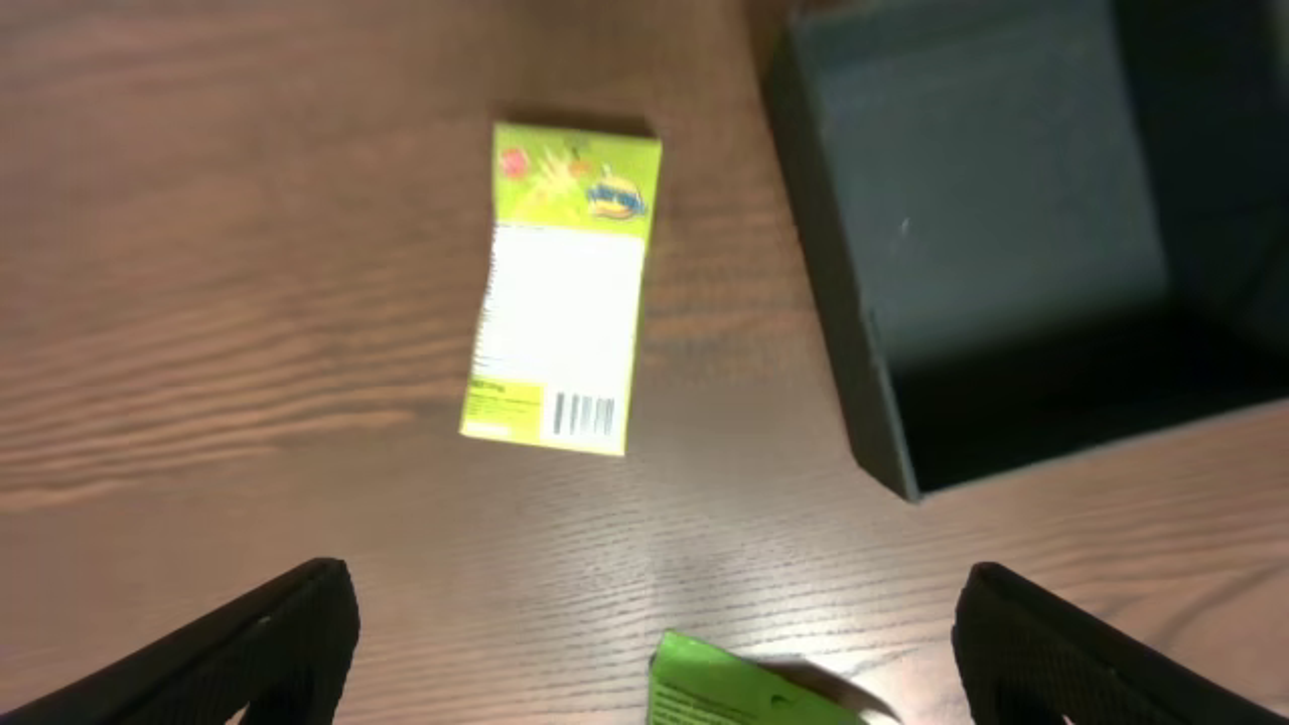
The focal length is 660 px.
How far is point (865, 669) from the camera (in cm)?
34.7
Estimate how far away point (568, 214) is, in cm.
30.4
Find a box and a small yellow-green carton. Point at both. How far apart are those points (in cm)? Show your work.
Box: pixel (1036, 143), depth ≈ 32.9 cm
Small yellow-green carton: pixel (575, 178), depth ≈ 30.5 cm
Gap in the image plane ≈ 23.2 cm
Depth gap = 32.9 - 30.5 = 2.4 cm
Total distance = sqrt(gap in the image plane^2 + depth gap^2) = sqrt(23.2^2 + 2.4^2) = 23.3 cm
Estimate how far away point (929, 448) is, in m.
0.320
